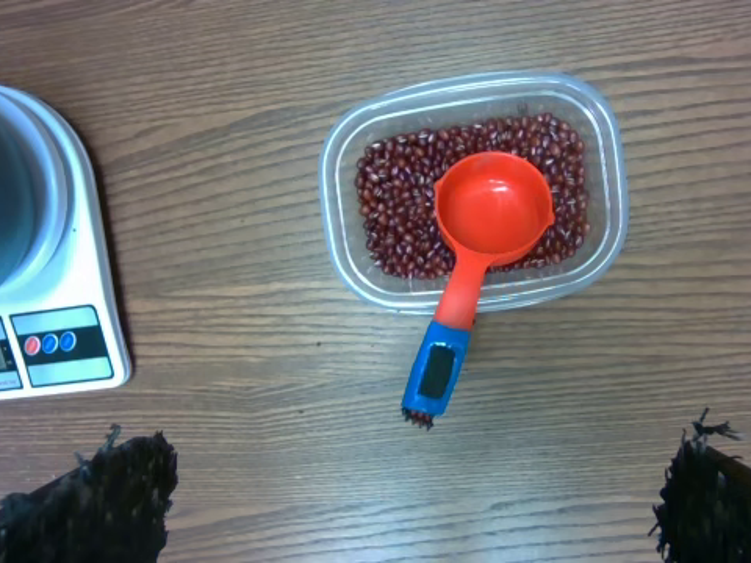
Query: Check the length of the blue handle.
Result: 44 millimetres
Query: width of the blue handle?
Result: 22 millimetres
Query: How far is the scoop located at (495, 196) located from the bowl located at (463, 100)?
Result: 54 millimetres
